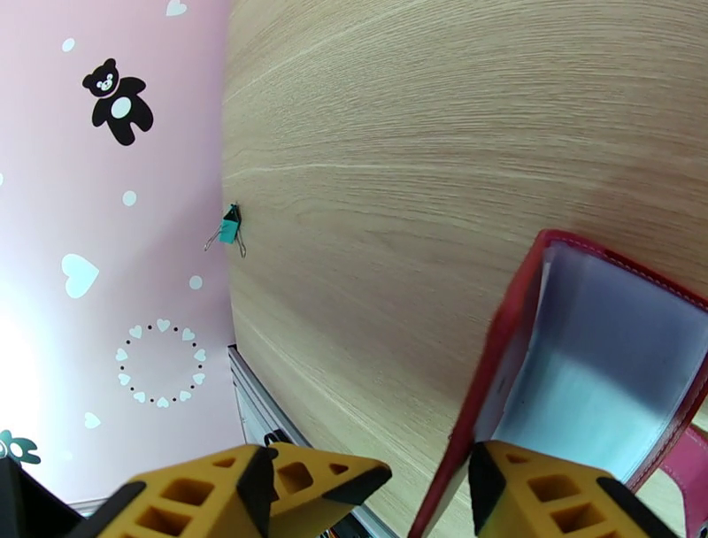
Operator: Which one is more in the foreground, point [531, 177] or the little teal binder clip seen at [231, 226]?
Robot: point [531, 177]
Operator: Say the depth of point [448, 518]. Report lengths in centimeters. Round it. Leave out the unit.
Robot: 19
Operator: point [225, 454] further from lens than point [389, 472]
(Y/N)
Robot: N
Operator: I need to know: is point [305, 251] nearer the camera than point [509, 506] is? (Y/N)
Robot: N
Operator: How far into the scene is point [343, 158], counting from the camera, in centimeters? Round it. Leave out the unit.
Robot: 22
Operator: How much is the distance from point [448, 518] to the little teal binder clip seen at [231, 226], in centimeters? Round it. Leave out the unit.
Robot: 37
